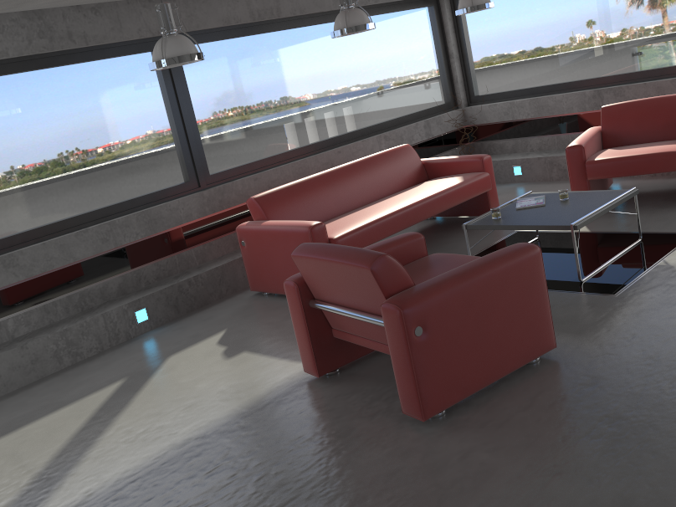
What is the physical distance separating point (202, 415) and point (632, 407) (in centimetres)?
240

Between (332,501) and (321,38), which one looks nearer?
(332,501)

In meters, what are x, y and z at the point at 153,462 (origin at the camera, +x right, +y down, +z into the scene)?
(-1.00, 1.13, 4.02)

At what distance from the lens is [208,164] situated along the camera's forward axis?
24.0 feet

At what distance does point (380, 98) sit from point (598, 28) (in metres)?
2.61

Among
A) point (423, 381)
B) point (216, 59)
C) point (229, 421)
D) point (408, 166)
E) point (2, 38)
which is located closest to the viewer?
point (423, 381)

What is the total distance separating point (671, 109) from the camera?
722 cm

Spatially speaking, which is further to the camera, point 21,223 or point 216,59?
point 216,59

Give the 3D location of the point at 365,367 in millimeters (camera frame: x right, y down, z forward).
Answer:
(169, 713, 4662)

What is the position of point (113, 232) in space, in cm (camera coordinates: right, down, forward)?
(-198, -19, 649)

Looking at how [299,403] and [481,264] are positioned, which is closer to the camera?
[481,264]

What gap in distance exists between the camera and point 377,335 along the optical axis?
13.5 feet

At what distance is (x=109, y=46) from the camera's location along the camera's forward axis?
21.3 ft

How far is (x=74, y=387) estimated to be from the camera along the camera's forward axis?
17.8 feet

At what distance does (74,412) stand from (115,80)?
10.2ft

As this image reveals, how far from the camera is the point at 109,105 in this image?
6578 mm

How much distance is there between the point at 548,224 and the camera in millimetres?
5388

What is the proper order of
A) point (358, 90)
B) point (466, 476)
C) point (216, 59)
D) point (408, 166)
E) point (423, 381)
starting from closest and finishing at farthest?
point (466, 476)
point (423, 381)
point (216, 59)
point (408, 166)
point (358, 90)

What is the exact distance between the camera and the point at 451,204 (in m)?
7.04

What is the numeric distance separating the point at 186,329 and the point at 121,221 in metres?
1.17

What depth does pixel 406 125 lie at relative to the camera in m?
9.18

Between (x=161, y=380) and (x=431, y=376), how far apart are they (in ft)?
7.43

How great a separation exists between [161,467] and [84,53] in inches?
155
